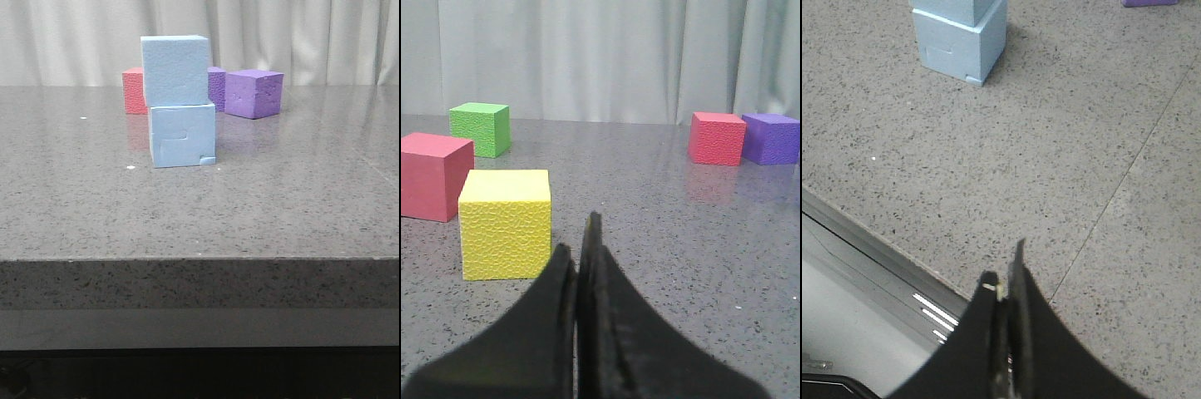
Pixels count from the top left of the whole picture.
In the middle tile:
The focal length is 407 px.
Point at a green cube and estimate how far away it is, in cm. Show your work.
Location: (479, 129)
Opposite edges: (450, 130), (510, 130)
Size in pixels = 510 - 450 = 60 px
Actual size ≈ 8.1 cm
Distance = focal length · actual size / size in pixels = 407 · 8.1 / 60 = 54.9 cm
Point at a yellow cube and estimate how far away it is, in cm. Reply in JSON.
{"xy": [505, 222], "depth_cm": 27.0}
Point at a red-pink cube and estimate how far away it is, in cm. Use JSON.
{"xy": [424, 176], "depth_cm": 34.9}
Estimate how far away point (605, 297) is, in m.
0.085
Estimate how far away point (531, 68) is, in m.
0.748
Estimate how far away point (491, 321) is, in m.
0.245
